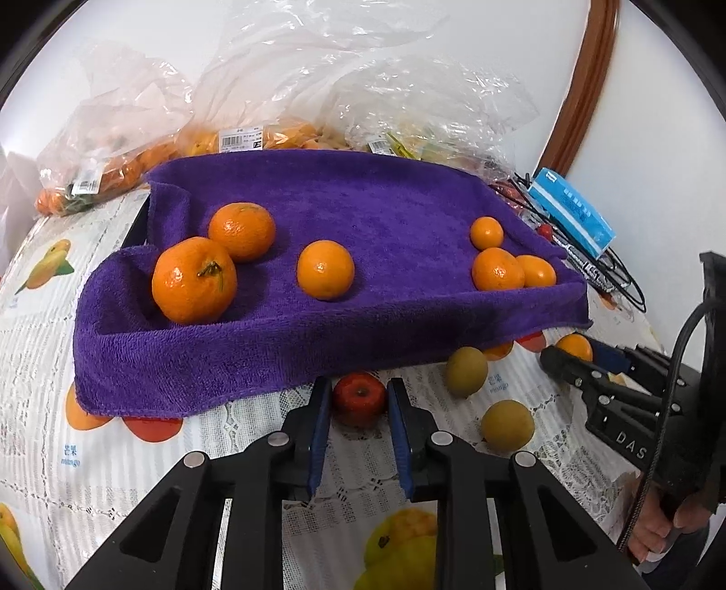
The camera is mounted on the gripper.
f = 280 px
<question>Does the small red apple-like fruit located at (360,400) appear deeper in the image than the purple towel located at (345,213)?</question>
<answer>No</answer>
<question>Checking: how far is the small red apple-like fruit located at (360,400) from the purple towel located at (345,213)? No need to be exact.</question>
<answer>They're about 16 centimetres apart.</answer>
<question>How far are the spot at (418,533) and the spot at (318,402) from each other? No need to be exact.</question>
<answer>That's roughly 7 centimetres.</answer>
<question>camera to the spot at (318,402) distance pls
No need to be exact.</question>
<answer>That's 10 centimetres.</answer>
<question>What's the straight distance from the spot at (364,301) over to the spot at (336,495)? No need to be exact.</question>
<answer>It's about 11 centimetres.</answer>
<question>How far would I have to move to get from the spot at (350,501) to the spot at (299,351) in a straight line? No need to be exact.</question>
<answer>It's about 7 centimetres.</answer>
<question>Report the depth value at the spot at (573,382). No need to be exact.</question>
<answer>The camera is 13 centimetres from the spot at (573,382).</answer>
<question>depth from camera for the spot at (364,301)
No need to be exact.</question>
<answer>Around 16 centimetres.</answer>
